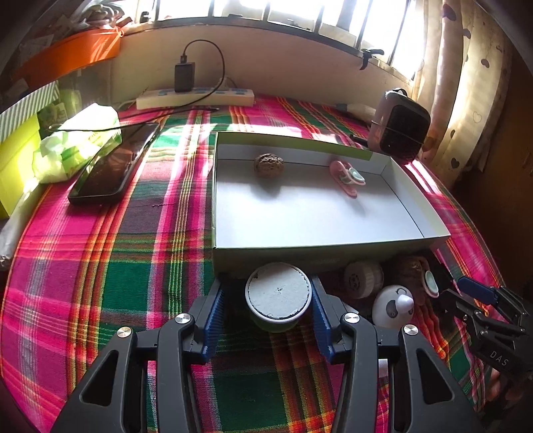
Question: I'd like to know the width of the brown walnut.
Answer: Approximately 3 centimetres.

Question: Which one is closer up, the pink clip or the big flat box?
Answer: It's the big flat box.

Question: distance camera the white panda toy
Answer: 11 centimetres, roughly.

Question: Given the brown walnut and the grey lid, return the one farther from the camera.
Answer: That's the brown walnut.

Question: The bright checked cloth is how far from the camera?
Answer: I'd say 11 centimetres.

